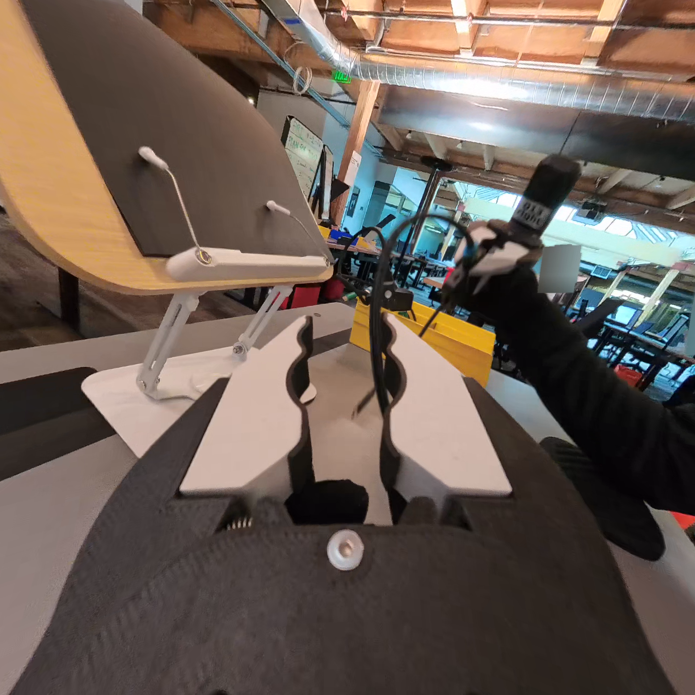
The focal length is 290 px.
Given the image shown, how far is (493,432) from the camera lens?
0.07 meters

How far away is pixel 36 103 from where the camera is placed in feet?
0.54

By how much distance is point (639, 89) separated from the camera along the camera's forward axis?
101.64 inches

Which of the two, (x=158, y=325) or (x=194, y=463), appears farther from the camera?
(x=158, y=325)

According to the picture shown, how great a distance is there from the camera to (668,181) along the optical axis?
463.1 centimetres

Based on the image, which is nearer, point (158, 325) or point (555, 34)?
point (158, 325)

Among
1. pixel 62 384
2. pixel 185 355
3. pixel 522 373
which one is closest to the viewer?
pixel 62 384

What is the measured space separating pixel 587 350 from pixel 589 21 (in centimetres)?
367.1

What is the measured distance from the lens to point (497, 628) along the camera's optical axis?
0.04 m

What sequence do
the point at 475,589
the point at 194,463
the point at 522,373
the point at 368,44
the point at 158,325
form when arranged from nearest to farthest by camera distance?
1. the point at 475,589
2. the point at 194,463
3. the point at 522,373
4. the point at 158,325
5. the point at 368,44

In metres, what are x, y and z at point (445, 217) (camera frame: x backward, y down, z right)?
(-0.262, -0.117, 0.088)

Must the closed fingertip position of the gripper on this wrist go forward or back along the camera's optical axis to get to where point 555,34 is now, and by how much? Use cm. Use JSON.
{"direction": "forward", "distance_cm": 284.3}

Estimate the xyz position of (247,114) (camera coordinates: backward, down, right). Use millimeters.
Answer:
(-387, -309, -133)

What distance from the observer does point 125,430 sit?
265 millimetres

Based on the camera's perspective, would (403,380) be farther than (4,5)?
No

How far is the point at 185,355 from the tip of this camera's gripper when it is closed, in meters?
0.34

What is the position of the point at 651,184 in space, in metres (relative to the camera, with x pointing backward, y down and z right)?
(-4.871, -2.730, 5.082)

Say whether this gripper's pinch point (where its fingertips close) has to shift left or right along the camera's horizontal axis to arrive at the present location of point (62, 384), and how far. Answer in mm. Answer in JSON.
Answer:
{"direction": "left", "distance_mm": 290}

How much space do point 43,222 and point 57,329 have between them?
193.0 centimetres

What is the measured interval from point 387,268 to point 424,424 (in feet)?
0.39

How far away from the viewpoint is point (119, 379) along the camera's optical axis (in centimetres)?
32.0

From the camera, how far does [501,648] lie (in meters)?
0.04

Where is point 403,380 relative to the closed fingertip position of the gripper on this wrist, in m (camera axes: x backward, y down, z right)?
(0.059, 0.026, 0.018)

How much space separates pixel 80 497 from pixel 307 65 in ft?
19.71

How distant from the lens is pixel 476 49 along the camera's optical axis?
3433 mm

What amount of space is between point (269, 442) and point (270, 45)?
6.53 metres

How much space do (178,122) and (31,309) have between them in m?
2.09
